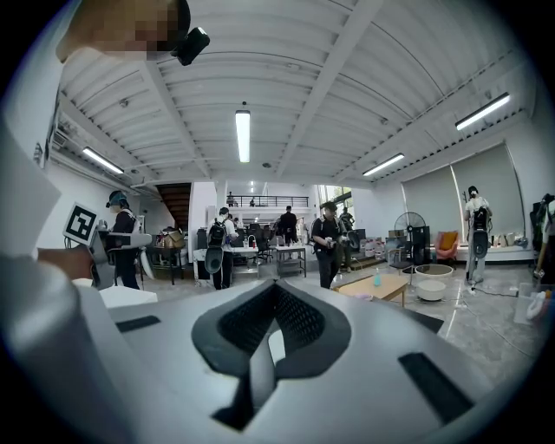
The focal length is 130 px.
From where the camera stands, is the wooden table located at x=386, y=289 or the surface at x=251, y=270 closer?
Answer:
The wooden table located at x=386, y=289
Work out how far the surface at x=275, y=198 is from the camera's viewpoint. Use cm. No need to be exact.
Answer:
547 cm
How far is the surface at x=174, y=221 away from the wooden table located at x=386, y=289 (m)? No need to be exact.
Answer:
6.34 m
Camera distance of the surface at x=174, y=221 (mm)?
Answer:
4476 mm
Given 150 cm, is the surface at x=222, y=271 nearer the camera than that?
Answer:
No
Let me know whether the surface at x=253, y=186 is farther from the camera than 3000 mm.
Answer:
Yes
